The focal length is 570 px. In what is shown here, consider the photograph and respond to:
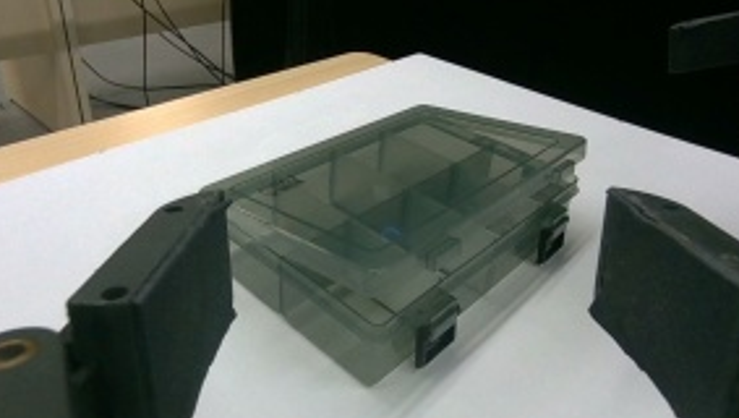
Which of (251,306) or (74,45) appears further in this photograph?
(74,45)

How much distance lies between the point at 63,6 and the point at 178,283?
170.7cm

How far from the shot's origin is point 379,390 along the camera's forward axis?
10.30 inches

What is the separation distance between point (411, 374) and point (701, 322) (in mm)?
204

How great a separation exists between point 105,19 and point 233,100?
126.9cm

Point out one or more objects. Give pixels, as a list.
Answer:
- box [406,212]

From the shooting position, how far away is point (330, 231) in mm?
291

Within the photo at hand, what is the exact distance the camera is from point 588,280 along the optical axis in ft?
1.118

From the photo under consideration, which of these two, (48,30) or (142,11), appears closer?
(48,30)

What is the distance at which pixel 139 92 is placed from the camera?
6.805 feet

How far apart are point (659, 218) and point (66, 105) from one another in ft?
6.074

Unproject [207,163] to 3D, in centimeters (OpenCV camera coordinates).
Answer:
(-12.1, -3.4, 42.0)

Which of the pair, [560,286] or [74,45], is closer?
[560,286]

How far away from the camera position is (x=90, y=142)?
47.6 centimetres

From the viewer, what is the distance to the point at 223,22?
2031mm

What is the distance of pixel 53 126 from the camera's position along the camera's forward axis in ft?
5.824

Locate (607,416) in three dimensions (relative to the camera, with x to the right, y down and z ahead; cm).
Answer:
(10.8, 9.4, 26.0)

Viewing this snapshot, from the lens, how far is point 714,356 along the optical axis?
7.6 centimetres
